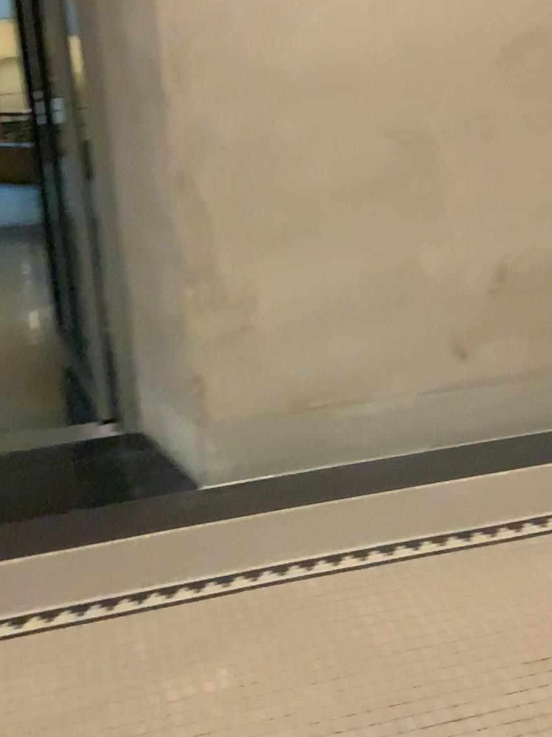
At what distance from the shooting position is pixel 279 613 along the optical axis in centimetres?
275

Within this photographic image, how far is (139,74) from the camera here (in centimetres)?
321

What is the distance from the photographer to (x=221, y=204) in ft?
10.6

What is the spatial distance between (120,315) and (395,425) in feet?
3.51

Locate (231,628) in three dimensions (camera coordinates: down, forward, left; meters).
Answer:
(0.67, 2.70, 0.12)

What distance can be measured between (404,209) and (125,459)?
4.45 feet

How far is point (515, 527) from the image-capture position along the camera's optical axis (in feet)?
10.1

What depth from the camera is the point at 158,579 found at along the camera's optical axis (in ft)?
9.66

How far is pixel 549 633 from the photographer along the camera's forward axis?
8.45 ft

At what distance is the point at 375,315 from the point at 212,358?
57 cm

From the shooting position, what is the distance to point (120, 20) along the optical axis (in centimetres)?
316

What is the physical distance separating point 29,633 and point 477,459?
161 cm

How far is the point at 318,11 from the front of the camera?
3.11m

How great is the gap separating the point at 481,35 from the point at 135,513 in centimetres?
190

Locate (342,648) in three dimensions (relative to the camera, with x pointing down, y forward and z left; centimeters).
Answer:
(69, 259, -16)

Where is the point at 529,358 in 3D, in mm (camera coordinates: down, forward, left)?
(-36, 3670, -905)

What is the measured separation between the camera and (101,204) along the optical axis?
3.54 m
